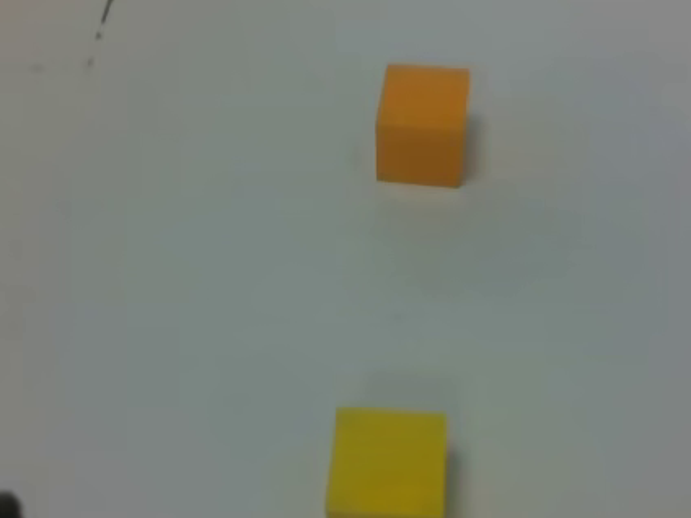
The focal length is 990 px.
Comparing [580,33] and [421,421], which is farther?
[580,33]

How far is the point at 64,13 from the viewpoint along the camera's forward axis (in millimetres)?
463

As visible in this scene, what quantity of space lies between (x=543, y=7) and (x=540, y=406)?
0.214 meters

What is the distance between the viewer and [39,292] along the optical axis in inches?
14.40

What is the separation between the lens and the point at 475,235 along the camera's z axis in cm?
38.2

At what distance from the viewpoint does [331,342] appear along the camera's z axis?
1.154 feet

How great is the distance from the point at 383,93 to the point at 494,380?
4.72 inches

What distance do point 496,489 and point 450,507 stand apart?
0.016 m

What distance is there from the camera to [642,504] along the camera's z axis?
1.029 feet

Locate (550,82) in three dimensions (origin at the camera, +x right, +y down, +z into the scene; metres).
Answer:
(0.089, -0.077, 0.435)

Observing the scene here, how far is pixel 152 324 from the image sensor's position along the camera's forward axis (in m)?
0.357

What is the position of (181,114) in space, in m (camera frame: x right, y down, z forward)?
(-0.069, -0.061, 0.423)

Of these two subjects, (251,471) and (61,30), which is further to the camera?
(61,30)

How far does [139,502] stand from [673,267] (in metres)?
0.210

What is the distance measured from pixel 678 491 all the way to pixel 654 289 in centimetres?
8.0

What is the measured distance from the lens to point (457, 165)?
1.261ft

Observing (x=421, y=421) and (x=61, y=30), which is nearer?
(x=421, y=421)

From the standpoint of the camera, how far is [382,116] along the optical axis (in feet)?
1.234

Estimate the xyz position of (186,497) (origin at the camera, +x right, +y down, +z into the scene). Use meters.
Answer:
(-0.051, 0.076, 0.316)

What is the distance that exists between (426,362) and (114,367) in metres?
0.109

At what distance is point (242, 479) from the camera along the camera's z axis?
319 mm
